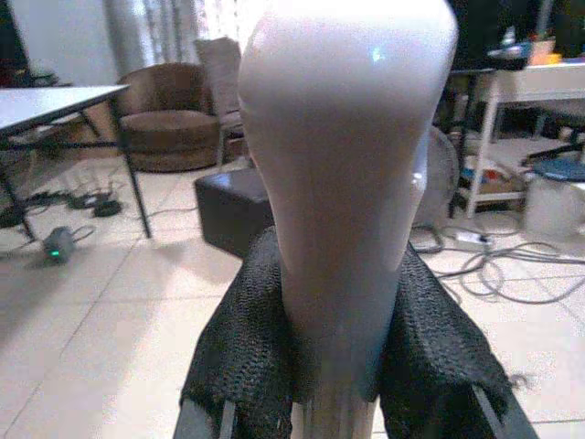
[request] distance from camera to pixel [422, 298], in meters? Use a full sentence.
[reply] Pixel [422, 298] appears at a camera distance of 0.065 m.
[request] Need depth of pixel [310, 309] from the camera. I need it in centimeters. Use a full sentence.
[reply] Along the camera's viewing axis, pixel [310, 309] is 5.8 cm out.
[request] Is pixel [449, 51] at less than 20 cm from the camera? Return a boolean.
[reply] true
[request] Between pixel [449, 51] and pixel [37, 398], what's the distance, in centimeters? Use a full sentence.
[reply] The Euclidean distance from pixel [449, 51] to pixel [37, 398] measures 120.2 cm.
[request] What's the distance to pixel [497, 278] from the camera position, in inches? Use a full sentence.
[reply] Pixel [497, 278] is at a depth of 49.7 in.
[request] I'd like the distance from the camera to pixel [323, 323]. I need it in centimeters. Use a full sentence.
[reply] The z-distance from the camera to pixel [323, 323] is 5.9 cm.
